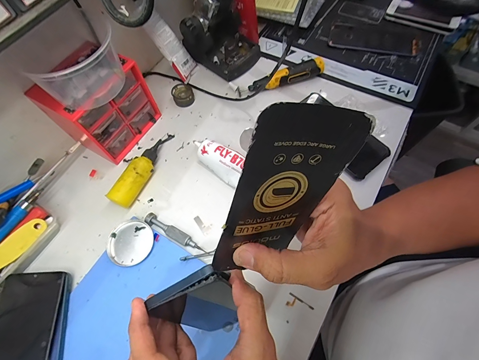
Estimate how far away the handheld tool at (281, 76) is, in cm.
48.5
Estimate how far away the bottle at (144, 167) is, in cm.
41.8
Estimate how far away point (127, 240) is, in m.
0.365
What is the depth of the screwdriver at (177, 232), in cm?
37.3
